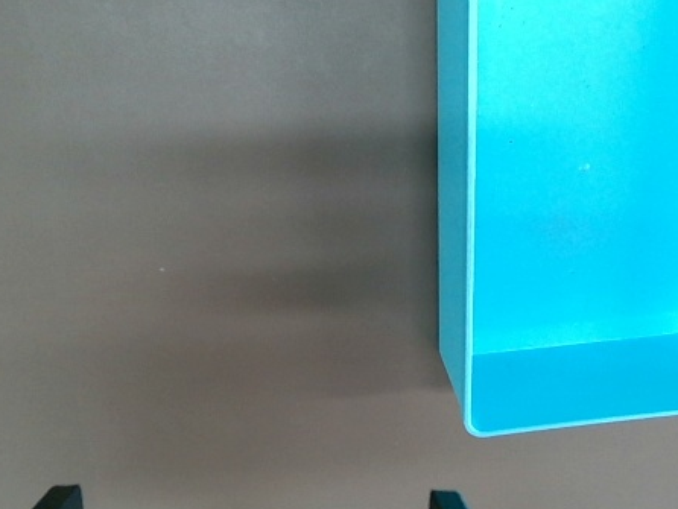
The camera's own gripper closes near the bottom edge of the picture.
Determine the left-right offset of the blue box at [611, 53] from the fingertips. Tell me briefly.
Looks like 239 mm right.
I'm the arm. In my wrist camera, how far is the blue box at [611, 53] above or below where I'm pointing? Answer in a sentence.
I'd say 200 mm up.
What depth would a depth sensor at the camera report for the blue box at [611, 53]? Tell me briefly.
About 422 mm from the camera.
